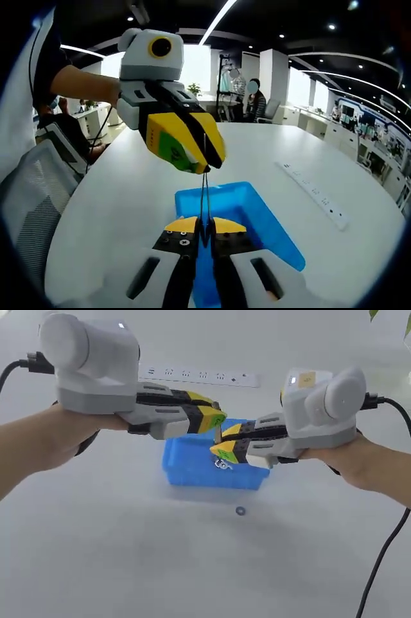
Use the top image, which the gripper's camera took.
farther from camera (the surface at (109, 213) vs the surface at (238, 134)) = the surface at (238, 134)
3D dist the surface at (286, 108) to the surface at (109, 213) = 355.0 centimetres
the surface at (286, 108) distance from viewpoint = 272.0 centimetres
